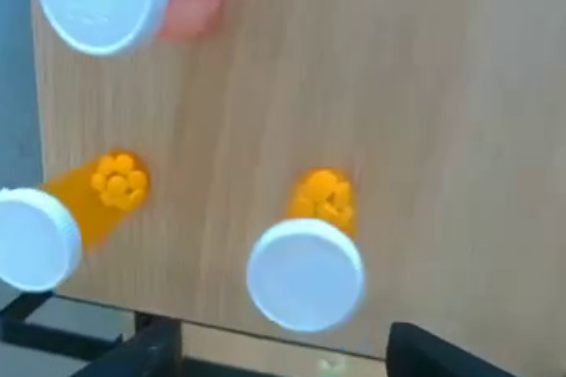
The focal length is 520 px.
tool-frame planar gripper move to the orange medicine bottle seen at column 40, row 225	left by 60 millimetres / up by 18 millimetres
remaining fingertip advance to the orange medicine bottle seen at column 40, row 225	28 millimetres
